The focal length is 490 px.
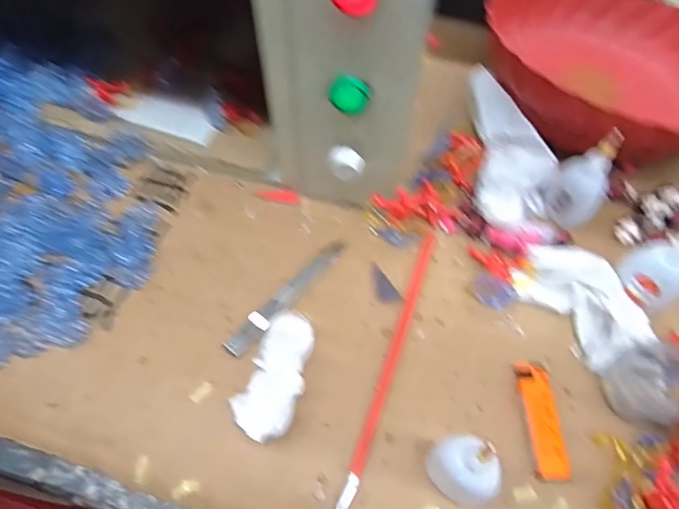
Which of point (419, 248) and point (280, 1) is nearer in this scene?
point (280, 1)

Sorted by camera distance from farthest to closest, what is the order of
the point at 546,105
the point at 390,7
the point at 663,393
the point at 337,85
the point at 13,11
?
the point at 13,11 > the point at 546,105 > the point at 663,393 > the point at 337,85 > the point at 390,7

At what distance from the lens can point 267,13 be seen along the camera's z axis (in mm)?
309

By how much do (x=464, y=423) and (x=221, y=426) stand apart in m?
0.179

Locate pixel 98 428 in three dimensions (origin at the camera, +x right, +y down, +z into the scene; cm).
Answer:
(-18.1, 13.1, 36.9)

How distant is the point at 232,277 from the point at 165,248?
0.227ft

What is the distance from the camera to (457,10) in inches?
24.62

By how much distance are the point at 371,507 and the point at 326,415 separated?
0.232 feet

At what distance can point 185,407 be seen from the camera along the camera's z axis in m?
0.372

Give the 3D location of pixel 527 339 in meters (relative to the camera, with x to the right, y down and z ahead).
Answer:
(0.153, 0.069, 0.398)

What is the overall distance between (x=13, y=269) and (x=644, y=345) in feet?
1.689

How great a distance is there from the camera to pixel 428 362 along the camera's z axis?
38.5cm

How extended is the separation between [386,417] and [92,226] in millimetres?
301

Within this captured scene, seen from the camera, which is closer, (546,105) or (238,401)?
(238,401)

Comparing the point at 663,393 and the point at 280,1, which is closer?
the point at 280,1

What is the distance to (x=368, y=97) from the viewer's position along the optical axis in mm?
340

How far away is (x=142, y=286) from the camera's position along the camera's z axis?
0.419 m

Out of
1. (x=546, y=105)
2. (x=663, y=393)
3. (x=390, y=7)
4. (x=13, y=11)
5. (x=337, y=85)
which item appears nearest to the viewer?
(x=390, y=7)

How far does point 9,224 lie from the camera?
434 millimetres

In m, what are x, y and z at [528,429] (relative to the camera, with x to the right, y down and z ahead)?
(0.137, 0.127, 0.356)

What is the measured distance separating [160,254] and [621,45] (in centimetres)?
52.2

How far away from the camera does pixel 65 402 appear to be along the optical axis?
37.9cm

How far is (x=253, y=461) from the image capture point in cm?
35.6
